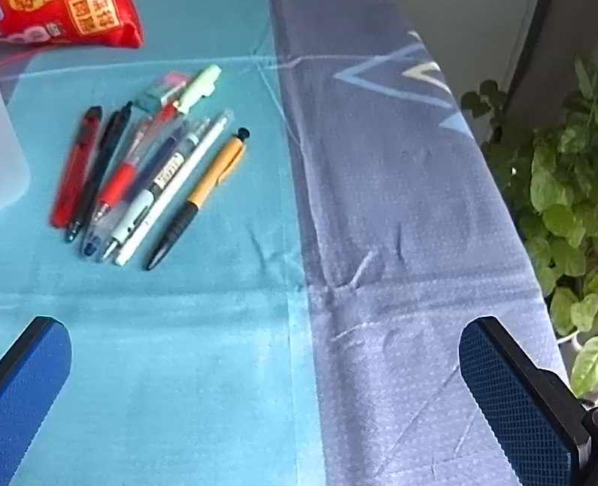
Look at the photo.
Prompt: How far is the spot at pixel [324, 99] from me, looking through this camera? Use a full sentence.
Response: The distance between the lens and the spot at pixel [324, 99] is 36.7 centimetres.

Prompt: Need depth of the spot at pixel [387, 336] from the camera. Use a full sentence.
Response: The spot at pixel [387, 336] has a depth from the camera of 24.3 centimetres.

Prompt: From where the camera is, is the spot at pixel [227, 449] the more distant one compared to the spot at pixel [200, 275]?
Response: No

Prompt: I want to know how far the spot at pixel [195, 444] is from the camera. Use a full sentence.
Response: From where the picture was taken, the spot at pixel [195, 444] is about 20.2 centimetres away.

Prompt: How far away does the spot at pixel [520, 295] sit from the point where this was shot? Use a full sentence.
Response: The z-distance from the camera to the spot at pixel [520, 295] is 26.1 centimetres.

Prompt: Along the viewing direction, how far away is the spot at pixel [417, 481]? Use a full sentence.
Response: The depth at the spot at pixel [417, 481] is 19.6 centimetres.

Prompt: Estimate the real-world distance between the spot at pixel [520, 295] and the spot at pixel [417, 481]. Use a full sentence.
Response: Measured point to point, the spot at pixel [520, 295] and the spot at pixel [417, 481] are 12.9 centimetres apart.

